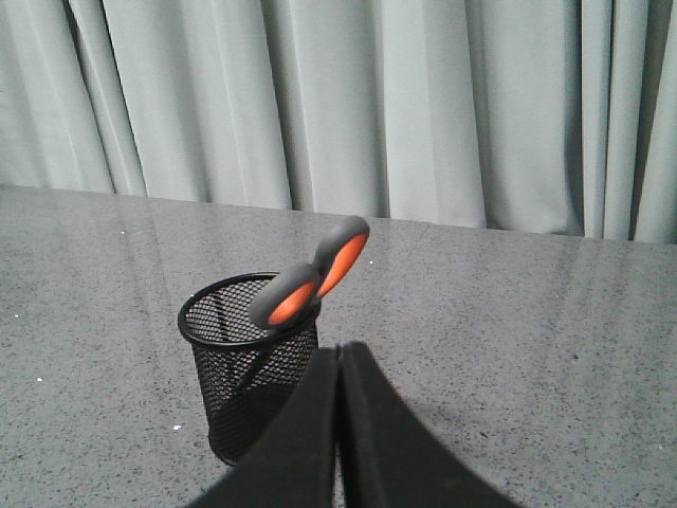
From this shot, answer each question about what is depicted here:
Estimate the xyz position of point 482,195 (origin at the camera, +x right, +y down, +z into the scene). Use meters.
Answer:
(0.180, -0.061, 0.666)

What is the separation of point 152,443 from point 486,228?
1.586 ft

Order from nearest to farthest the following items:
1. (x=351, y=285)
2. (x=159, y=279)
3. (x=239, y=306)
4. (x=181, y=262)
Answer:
1. (x=239, y=306)
2. (x=351, y=285)
3. (x=159, y=279)
4. (x=181, y=262)

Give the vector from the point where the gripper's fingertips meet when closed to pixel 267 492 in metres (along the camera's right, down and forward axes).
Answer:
(-0.010, -0.002, -0.054)

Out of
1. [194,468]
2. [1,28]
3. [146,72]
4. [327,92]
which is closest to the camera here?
[194,468]

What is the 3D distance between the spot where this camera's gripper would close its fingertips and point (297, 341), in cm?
19.2

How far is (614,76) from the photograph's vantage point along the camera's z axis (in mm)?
555

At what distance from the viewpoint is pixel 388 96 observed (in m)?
0.650

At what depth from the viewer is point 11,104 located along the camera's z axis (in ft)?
3.060

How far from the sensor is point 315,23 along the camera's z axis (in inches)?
25.18

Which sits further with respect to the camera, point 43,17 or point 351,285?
point 43,17

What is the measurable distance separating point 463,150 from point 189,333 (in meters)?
0.442

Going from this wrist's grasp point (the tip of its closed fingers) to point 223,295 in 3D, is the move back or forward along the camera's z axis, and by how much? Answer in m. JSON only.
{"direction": "forward", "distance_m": 0.241}

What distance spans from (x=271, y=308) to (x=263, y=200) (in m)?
0.550

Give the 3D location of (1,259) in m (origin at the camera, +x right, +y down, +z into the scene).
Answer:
(-0.433, 0.021, 0.664)

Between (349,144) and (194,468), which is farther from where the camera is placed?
(349,144)

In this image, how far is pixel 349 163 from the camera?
0.705 m

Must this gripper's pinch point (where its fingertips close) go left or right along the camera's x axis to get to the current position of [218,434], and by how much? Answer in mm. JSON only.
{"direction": "left", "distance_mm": 78}

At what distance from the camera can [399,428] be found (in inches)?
3.09

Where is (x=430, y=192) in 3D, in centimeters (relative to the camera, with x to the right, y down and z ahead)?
(11.2, -6.5, 66.4)

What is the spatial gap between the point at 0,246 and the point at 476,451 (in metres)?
0.675

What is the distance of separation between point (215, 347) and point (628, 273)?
430 mm

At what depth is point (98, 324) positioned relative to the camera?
502mm

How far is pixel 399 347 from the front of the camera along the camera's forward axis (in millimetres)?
436

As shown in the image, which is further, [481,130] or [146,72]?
[146,72]

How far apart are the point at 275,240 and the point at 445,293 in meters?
0.244

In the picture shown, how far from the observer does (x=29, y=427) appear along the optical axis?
377 mm
